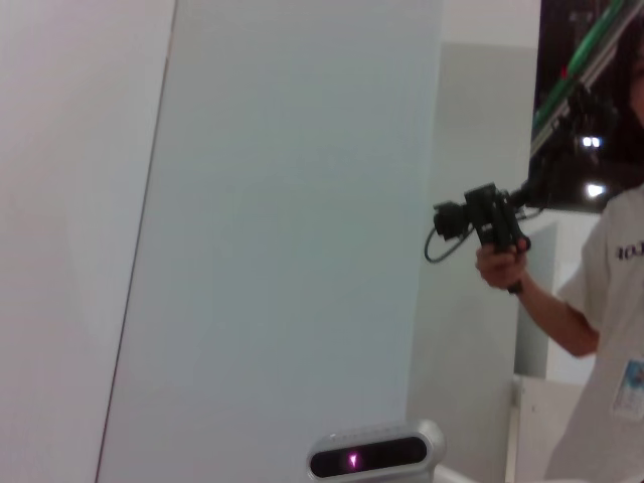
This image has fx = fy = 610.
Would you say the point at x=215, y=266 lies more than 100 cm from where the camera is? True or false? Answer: False.
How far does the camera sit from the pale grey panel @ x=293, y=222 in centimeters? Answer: 84.8
